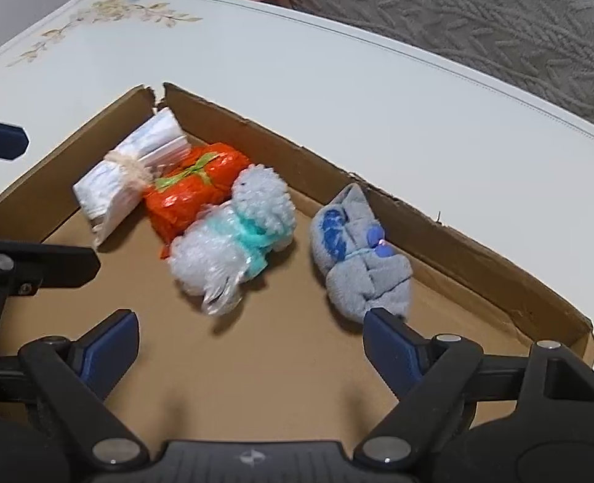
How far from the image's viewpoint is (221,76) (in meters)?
0.368

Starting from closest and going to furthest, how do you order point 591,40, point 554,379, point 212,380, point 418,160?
point 554,379 → point 212,380 → point 418,160 → point 591,40

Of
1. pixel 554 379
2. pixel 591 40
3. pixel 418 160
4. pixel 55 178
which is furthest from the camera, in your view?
pixel 591 40

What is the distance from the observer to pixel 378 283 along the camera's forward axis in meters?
0.219

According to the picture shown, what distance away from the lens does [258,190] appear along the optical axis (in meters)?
0.233

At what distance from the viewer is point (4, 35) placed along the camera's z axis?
104.7cm

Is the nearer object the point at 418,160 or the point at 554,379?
the point at 554,379

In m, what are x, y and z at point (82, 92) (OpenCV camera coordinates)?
(-0.191, -0.133, 0.367)

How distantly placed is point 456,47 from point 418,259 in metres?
0.883

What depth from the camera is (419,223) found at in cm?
23.4

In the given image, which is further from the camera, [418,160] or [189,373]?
[418,160]

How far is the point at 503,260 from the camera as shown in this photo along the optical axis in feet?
0.705

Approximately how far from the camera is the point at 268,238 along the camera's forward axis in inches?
9.27

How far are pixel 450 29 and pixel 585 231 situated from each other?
0.812 meters

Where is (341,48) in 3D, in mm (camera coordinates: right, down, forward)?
(42, -171, 387)

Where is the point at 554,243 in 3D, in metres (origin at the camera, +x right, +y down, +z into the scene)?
(0.171, 0.003, 0.271)

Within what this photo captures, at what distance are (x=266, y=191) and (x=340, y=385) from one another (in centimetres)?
10.5

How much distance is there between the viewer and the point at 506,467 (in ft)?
0.185

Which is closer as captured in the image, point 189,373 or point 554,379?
point 554,379

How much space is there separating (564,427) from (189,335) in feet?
0.673

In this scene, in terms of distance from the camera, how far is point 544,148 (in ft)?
1.037

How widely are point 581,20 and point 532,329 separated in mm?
847

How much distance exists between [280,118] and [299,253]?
0.401ft
